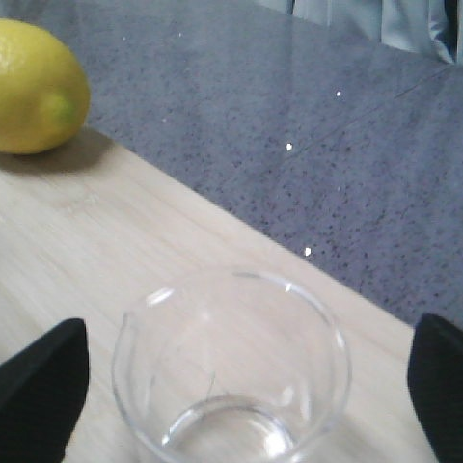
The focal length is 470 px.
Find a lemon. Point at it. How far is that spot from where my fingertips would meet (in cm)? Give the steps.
Where the fingertips would meet: at (260, 349), depth ~ 11.7 cm
Lemon: at (16, 86), depth ~ 21.8 cm
Ahead = object depth - fingertip depth = 21.8 - 11.7 = 10.1 cm
Right of the fingertips ~ -11.1 cm
Down from the fingertips ~ -9.4 cm
Distance = sqrt(ahead**2 + right**2 + down**2) = sqrt(10.1**2 + (-11.1)**2 + (-9.4)**2) = 17.7 cm
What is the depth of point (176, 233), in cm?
21.7
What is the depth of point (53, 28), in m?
0.48
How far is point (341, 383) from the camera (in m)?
0.16
